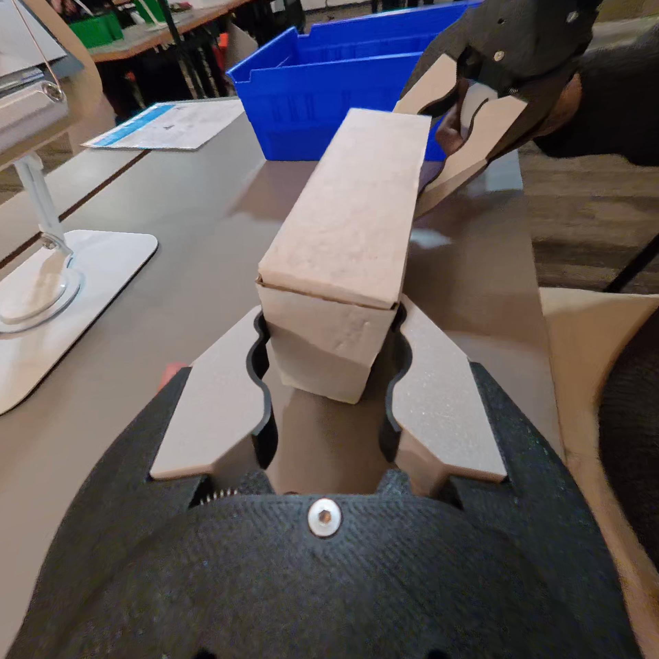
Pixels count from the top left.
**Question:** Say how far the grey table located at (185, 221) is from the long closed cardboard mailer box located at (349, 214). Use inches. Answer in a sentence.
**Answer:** In the real scene, the grey table located at (185, 221) and the long closed cardboard mailer box located at (349, 214) are separated by 12.1 inches, point to point.

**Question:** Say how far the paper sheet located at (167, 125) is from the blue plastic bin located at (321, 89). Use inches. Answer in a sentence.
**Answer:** In the real scene, the paper sheet located at (167, 125) and the blue plastic bin located at (321, 89) are separated by 16.9 inches, point to point.

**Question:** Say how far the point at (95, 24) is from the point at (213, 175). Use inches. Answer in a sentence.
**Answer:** In the real scene, the point at (95, 24) and the point at (213, 175) are separated by 98.7 inches, point to point.

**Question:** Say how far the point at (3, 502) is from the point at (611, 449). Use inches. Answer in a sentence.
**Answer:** In the real scene, the point at (3, 502) and the point at (611, 449) are separated by 16.5 inches, point to point.

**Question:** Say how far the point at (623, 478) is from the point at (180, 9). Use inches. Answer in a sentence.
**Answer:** In the real scene, the point at (623, 478) and the point at (180, 9) are separated by 149.1 inches, point to point.

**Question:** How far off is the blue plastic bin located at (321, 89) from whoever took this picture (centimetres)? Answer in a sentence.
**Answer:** The depth of the blue plastic bin located at (321, 89) is 31.1 centimetres.

